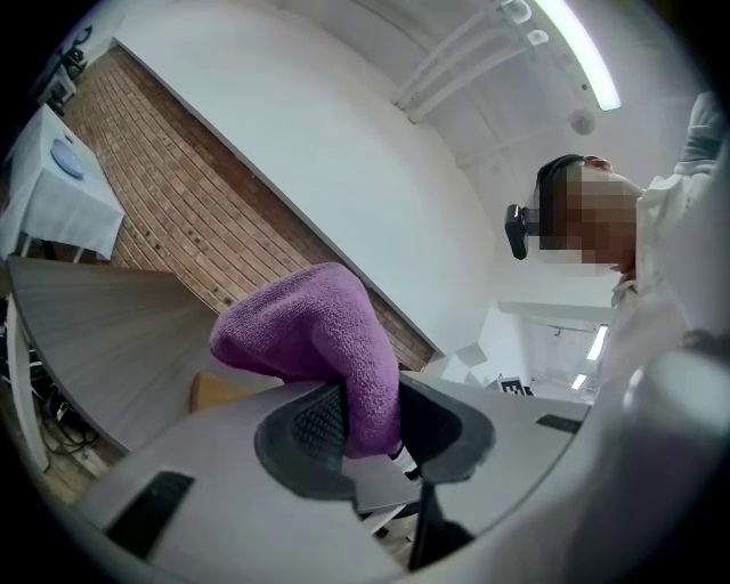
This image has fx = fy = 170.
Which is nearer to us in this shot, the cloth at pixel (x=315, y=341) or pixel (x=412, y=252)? the cloth at pixel (x=315, y=341)
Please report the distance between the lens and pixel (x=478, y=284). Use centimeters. around 160 cm
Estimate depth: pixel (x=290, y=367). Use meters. around 0.09 m
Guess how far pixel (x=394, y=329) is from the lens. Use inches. around 49 in
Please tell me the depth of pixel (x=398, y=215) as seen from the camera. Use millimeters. around 1069 mm
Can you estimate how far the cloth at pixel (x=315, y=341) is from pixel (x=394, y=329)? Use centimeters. around 122 cm
